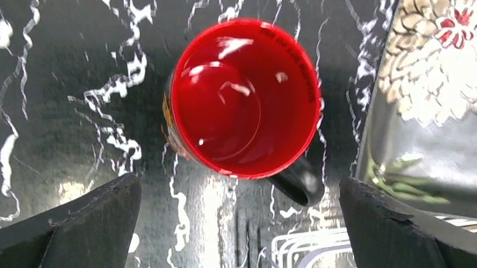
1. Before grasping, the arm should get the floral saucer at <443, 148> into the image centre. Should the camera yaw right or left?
Right
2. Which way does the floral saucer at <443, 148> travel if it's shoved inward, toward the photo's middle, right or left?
Left
